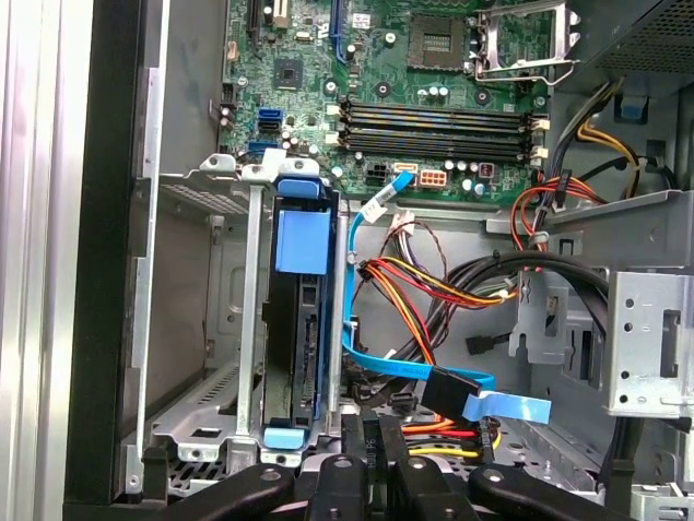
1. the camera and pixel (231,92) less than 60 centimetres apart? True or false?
True.
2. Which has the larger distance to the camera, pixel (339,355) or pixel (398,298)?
Pixel (398,298).
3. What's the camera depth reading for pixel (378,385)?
27 centimetres.
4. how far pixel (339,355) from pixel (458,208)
19 centimetres.
